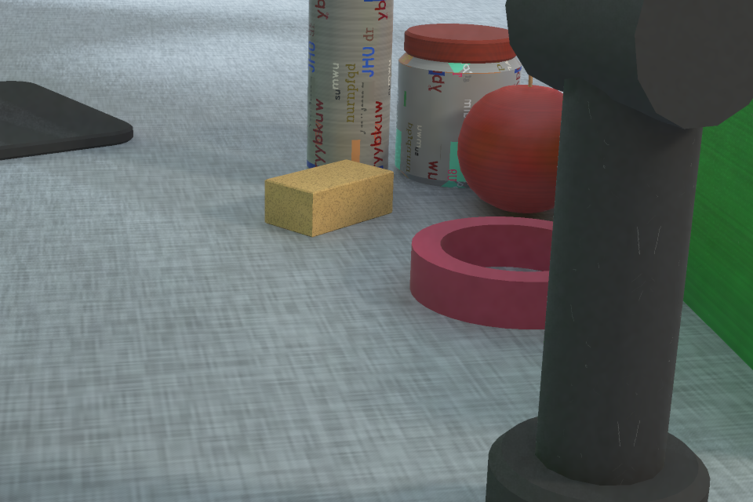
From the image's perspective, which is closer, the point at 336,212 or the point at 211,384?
the point at 211,384

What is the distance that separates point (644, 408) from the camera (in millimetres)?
380

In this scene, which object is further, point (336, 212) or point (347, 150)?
point (347, 150)

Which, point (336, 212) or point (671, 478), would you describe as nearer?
point (671, 478)

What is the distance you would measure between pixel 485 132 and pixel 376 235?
0.298 ft

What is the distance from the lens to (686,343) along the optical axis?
0.590 meters

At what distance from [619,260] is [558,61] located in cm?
6.0

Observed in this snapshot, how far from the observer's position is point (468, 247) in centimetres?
67.6

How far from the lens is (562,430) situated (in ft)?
1.272

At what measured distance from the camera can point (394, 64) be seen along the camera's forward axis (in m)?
1.265

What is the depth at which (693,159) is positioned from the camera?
1.192ft

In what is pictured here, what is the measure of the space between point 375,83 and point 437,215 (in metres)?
0.091

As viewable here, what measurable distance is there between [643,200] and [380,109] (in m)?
0.449

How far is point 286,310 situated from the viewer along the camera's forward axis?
2.016 feet

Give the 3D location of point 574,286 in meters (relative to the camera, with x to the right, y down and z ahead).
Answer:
(0.058, 0.011, 0.373)

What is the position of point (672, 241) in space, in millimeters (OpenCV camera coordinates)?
(86, -3, 366)

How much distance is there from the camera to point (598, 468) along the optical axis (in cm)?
38.5
